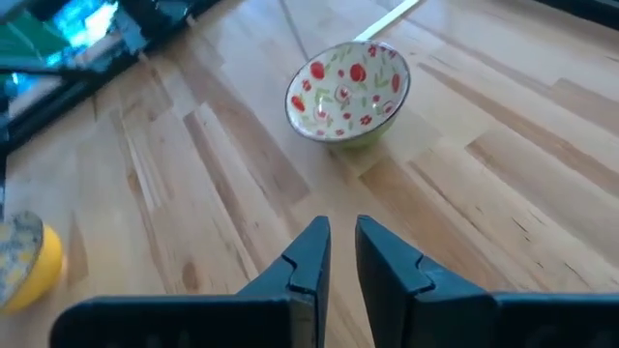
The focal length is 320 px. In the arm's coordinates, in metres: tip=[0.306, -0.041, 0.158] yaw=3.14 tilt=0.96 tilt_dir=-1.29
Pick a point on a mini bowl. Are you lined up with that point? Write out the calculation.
Mini bowl: at (40, 270)
Going straight down, the gripper lands at: (410, 302)
Error right in the image ≈ -0.377 m
Error up in the image ≈ 0.044 m
Image right, in the arm's axes = (cos(yaw), sin(yaw)) = (cos(3.14), sin(3.14)) = (-1.000, 0.002)
Image up, in the arm's axes = (-sin(yaw), cos(yaw)) = (-0.002, -1.000)
Move = error right · image right + error up · image up = -0.377 · (-1.000, 0.002) + 0.044 · (-0.002, -1.000) = (0.377, -0.045) m
Goal = tip + move = (0.306, -0.041) + (0.377, -0.045) = (0.683, -0.086) m
Distance to move = √(0.377² + (-0.045)²) = 0.380 m
Lined up (within 0.02 m)? 0.380 ≥ 0.02, so no
